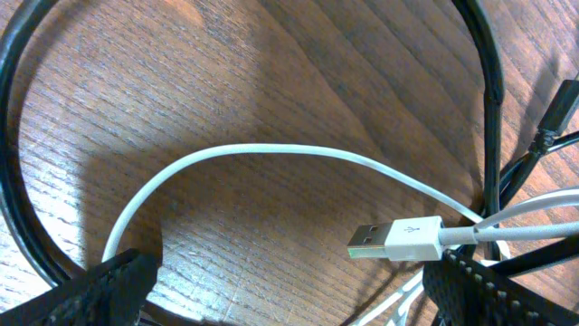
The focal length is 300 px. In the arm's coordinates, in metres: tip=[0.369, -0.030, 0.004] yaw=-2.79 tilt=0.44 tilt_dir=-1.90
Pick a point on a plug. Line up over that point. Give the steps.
Plug: pixel (401, 240)
Spot straight below the gripper: (277, 248)
Offset right in the picture ≈ 0.035 m
Offset up in the picture ≈ 0.008 m
Picture right, in the arm's axes = (cos(yaw), sin(yaw)) = (cos(-2.79), sin(-2.79)) = (-0.939, -0.344)
Picture up, in the arm's axes = (-sin(yaw), cos(yaw)) = (0.344, -0.939)
Move = offset right * picture right + offset up * picture up = 0.035 * (-0.939, -0.344) + 0.008 * (0.344, -0.939) = (-0.030, -0.020) m
New position = tip + move = (0.369, -0.030) + (-0.030, -0.020) = (0.339, -0.050) m
Length of the move = sqrt((-0.030)^2 + (-0.020)^2) = 0.036 m
Already lined up (within 0.02 m)? 0.036 >= 0.02, so no
